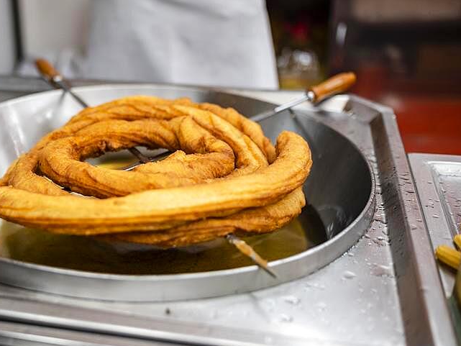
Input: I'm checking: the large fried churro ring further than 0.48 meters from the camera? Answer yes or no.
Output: yes
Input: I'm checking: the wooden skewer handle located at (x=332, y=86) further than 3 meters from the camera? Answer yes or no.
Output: no
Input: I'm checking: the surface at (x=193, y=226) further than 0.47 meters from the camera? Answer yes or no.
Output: yes
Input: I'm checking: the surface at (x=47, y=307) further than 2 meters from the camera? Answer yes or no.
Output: no
